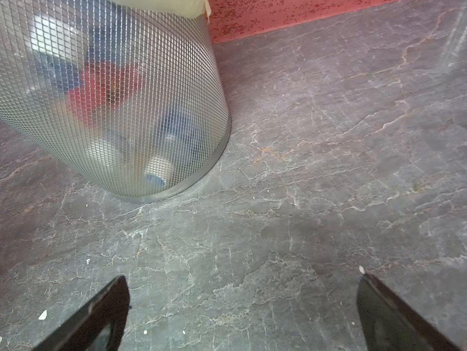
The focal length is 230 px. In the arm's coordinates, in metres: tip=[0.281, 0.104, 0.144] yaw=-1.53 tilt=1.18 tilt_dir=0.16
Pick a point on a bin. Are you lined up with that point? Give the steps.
Bin: at (99, 76)
Spot straight below the gripper: (282, 328)
Error right in the picture ≈ -0.100 m
Error up in the picture ≈ 0.136 m
Picture right, in the arm's axes = (cos(yaw), sin(yaw)) = (cos(-1.53), sin(-1.53)) = (0.041, -0.999)
Picture up, in the arm's axes = (-sin(yaw), cos(yaw)) = (0.999, 0.041)
Move = error right × picture right + error up × picture up = -0.100 × (0.041, -0.999) + 0.136 × (0.999, 0.041) = (0.132, 0.105) m
New position = tip + move = (0.281, 0.104) + (0.132, 0.105) = (0.413, 0.209) m
Length of the move = √(0.132² + 0.105²) = 0.169 m
Lined up (within 0.02 m)? 0.169 ≥ 0.02, so no
